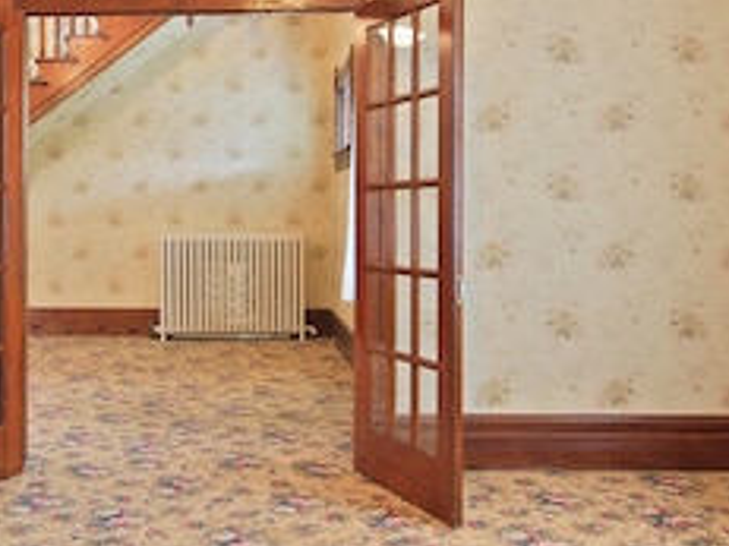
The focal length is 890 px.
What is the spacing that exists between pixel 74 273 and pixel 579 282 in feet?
15.3

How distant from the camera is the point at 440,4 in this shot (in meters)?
3.17

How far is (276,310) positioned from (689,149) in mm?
3975

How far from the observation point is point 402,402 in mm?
3622

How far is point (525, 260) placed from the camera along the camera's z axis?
3.83 meters

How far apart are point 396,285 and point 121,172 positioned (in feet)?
14.2

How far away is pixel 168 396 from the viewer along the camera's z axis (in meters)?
5.04

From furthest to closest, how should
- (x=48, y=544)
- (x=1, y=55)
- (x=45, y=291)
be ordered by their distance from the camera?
(x=45, y=291) → (x=1, y=55) → (x=48, y=544)

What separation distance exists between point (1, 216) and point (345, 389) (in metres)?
2.54

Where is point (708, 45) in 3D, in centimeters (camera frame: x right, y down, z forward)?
(137, -94, 384)

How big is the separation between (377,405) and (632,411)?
3.52ft

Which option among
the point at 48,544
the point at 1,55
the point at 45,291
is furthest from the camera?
the point at 45,291

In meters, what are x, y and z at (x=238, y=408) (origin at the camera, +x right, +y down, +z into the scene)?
(-0.70, 0.72, 4.78)

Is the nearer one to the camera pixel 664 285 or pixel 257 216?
pixel 664 285

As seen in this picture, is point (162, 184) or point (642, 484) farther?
point (162, 184)

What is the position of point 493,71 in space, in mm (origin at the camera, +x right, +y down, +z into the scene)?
(509, -844, 3755)

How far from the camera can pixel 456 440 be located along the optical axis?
3130mm

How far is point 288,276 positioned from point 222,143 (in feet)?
4.13

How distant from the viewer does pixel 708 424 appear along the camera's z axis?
13.0 feet

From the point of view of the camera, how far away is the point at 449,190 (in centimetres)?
312

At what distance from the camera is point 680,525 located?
10.8 feet

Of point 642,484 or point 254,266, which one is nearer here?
point 642,484

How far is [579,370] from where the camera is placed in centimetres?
390
